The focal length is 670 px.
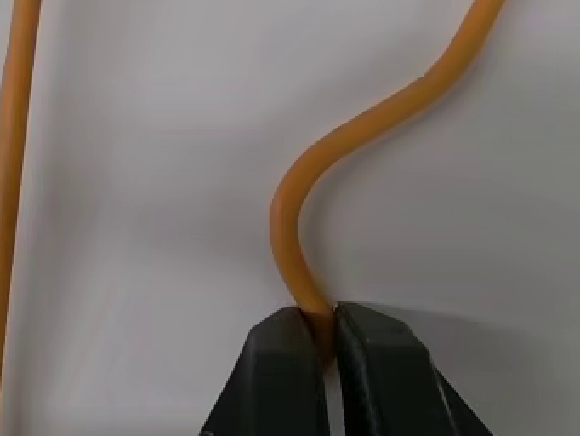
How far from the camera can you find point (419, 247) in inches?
3.90

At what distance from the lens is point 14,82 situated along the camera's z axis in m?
0.103

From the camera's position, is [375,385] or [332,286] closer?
[375,385]

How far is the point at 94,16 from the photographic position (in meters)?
0.105

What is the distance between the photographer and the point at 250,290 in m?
0.102

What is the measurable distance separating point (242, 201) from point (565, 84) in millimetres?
49

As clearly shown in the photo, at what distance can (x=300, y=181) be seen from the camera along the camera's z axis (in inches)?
3.90

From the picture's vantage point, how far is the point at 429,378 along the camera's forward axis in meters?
0.074

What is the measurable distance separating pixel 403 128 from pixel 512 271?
26 millimetres

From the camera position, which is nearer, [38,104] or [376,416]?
[376,416]

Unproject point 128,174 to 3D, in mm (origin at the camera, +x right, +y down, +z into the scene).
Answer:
(-25, -7, 104)

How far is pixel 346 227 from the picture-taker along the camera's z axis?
0.328 feet

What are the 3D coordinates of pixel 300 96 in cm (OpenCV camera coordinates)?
(0.2, -1.8, 10.3)

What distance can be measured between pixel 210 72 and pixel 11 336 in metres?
0.052

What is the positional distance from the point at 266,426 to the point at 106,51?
0.218ft

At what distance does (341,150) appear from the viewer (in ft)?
0.324

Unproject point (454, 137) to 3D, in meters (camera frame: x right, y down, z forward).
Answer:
(0.024, -0.012, 0.099)

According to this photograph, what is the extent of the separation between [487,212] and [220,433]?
0.052 m

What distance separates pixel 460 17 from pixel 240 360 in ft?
0.196

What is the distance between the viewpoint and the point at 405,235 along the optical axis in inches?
3.90
